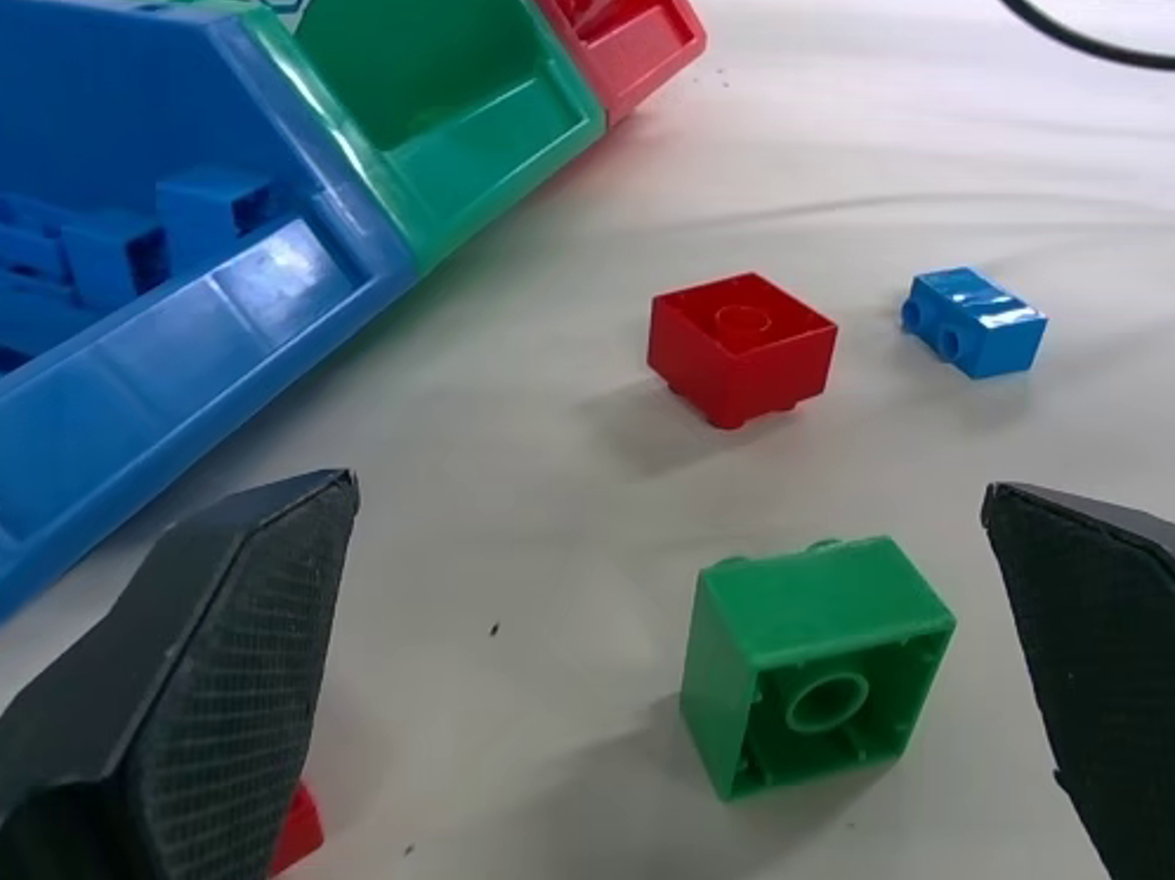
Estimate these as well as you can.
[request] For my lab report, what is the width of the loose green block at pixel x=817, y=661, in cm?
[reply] 4.3 cm
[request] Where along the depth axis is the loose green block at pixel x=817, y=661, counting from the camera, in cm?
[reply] 13.3 cm
